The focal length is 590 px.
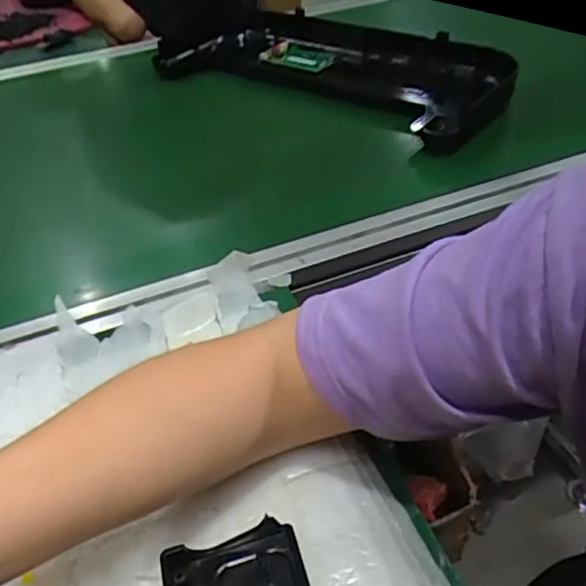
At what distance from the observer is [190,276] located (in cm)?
50.3

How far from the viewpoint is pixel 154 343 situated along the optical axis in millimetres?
445

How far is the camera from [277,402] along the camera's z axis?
0.309 m

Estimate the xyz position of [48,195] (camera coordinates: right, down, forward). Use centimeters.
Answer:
(-44.1, -17.5, 106.6)

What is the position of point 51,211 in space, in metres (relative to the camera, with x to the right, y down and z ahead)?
(-0.453, -0.153, 1.109)

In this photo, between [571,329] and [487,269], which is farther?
[487,269]

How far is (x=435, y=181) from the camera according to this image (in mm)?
659

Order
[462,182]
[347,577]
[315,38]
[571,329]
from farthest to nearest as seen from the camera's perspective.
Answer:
[315,38], [462,182], [347,577], [571,329]

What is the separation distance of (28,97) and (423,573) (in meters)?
0.838

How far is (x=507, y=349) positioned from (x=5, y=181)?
1.001 metres

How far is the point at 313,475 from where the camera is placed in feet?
1.152

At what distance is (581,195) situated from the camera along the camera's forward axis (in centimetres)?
23.3

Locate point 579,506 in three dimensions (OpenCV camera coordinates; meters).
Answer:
(0.539, 0.401, 1.119)

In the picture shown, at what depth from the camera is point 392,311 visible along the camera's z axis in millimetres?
290

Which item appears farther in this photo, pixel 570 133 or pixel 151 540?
pixel 570 133

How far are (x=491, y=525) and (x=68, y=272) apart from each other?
993 millimetres

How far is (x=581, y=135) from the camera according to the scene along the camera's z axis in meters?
0.733

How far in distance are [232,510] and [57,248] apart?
1.001 meters

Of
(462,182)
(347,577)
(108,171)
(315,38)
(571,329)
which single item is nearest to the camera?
(571,329)

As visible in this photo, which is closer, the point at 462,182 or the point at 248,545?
the point at 248,545

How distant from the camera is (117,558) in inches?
12.52

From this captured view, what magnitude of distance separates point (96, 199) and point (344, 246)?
711 millimetres
